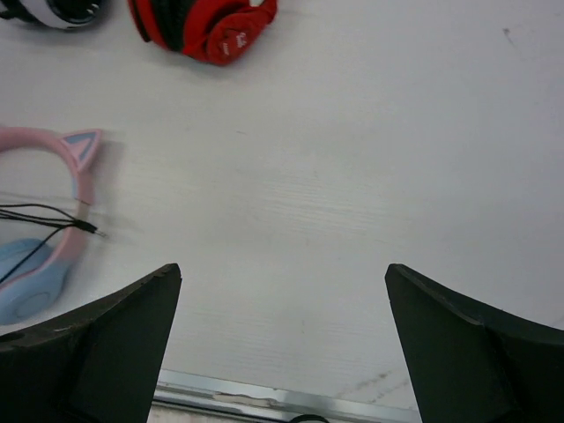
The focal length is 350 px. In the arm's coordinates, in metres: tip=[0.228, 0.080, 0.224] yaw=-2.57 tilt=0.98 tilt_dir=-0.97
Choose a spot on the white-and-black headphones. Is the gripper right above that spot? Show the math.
White-and-black headphones: pixel (55, 13)
Spot straight below the gripper: (294, 265)
Offset right in the image ≈ -0.242 m
Offset up in the image ≈ 0.261 m
Image right, in the arm's axes = (cos(yaw), sin(yaw)) = (cos(-2.57), sin(-2.57)) = (-0.841, -0.541)
Image up, in the arm's axes = (-sin(yaw), cos(yaw)) = (0.541, -0.841)
Move = offset right * image right + offset up * image up = -0.242 * (-0.841, -0.541) + 0.261 * (0.541, -0.841) = (0.345, -0.089) m
Goal = tip + move = (0.228, 0.080) + (0.345, -0.089) = (0.573, -0.009) m
Length of the move = sqrt(0.345^2 + (-0.089)^2) = 0.356 m
Lined up (within 0.02 m)? 0.356 >= 0.02, so no
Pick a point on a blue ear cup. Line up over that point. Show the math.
Blue ear cup: pixel (24, 297)
Spot straight below the gripper: (294, 265)
Offset right in the image ≈ -0.253 m
Offset up in the image ≈ -0.027 m
Image right, in the arm's axes = (cos(yaw), sin(yaw)) = (cos(-2.57), sin(-2.57)) = (-0.841, -0.541)
Image up, in the arm's axes = (-sin(yaw), cos(yaw)) = (0.541, -0.841)
Move = offset right * image right + offset up * image up = -0.253 * (-0.841, -0.541) + (-0.027) * (0.541, -0.841) = (0.198, 0.160) m
Goal = tip + move = (0.228, 0.080) + (0.198, 0.160) = (0.426, 0.240) m
Length of the move = sqrt(0.198^2 + 0.160^2) = 0.255 m
Lined up before the move (within 0.02 m)? 0.255 >= 0.02, so no
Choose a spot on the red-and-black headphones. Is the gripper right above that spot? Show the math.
Red-and-black headphones: pixel (212, 31)
Spot straight below the gripper: (294, 265)
Offset right in the image ≈ -0.074 m
Offset up in the image ≈ 0.226 m
Image right, in the arm's axes = (cos(yaw), sin(yaw)) = (cos(-2.57), sin(-2.57)) = (-0.841, -0.541)
Image up, in the arm's axes = (-sin(yaw), cos(yaw)) = (0.541, -0.841)
Move = offset right * image right + offset up * image up = -0.074 * (-0.841, -0.541) + 0.226 * (0.541, -0.841) = (0.184, -0.150) m
Goal = tip + move = (0.228, 0.080) + (0.184, -0.150) = (0.412, -0.070) m
Length of the move = sqrt(0.184^2 + (-0.150)^2) = 0.237 m
Lined up (within 0.02 m)? 0.237 >= 0.02, so no
